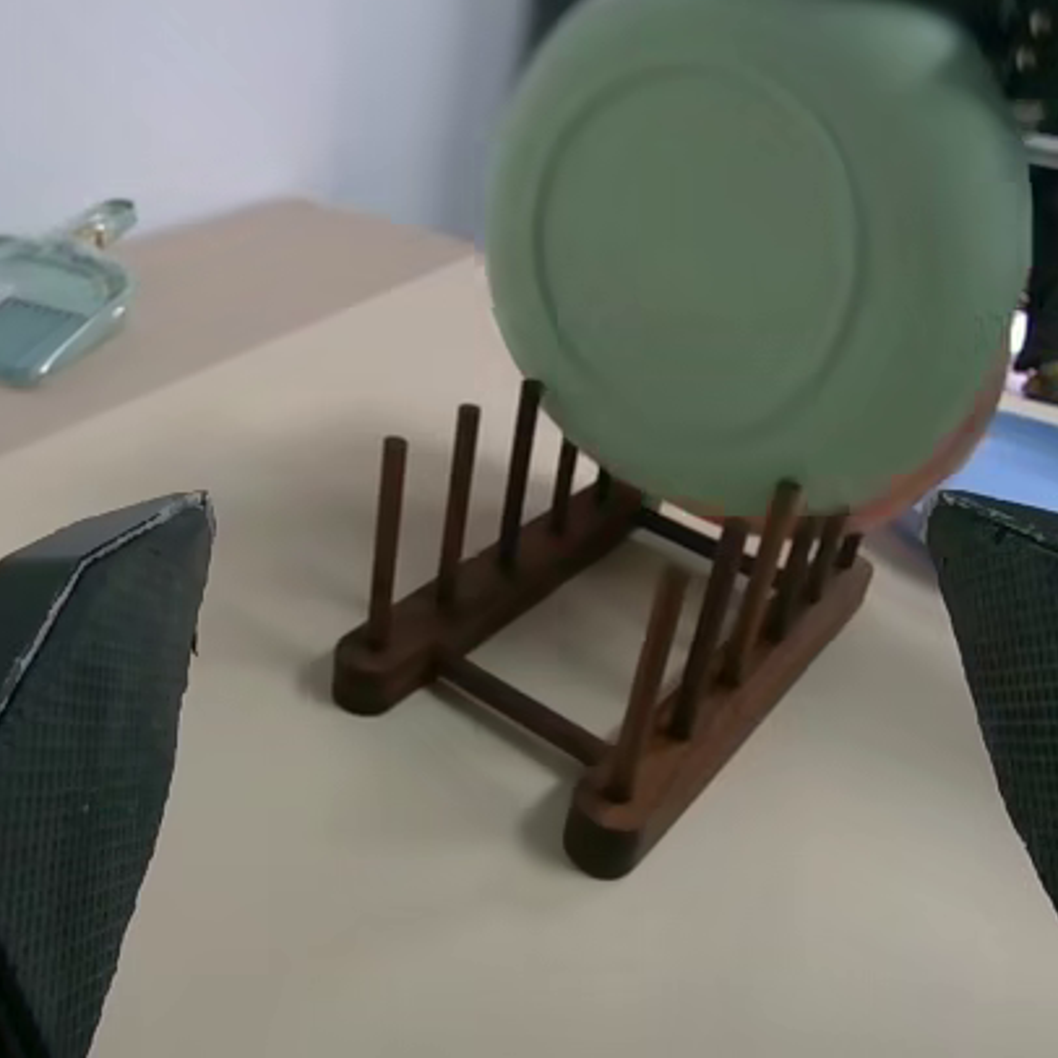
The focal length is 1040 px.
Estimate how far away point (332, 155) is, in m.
0.95
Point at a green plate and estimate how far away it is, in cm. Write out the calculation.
Pixel: (762, 235)
Opposite edges: (507, 131), (1001, 343)
Span in the image = sqrt((1001 - 507)^2 + (343 - 131)^2) = 538 px
Actual span: about 16.9 cm
Distance = focal length * actual span / span in the image = 1040 * 16.9 / 538 = 32.7 cm
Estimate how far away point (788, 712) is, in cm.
36.8
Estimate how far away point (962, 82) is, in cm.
28.0
